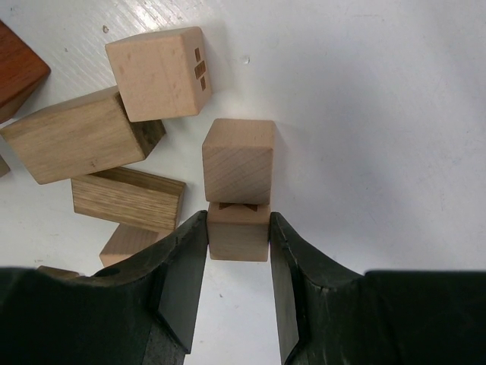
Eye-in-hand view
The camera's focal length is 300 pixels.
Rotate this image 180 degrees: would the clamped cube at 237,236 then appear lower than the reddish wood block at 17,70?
no
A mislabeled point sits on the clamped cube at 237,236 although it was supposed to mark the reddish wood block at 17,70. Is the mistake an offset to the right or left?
right
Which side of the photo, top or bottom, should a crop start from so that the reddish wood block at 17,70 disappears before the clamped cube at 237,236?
top
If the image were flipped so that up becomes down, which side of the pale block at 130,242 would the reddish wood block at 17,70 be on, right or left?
left
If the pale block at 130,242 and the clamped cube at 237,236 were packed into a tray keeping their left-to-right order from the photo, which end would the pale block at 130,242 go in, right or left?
left
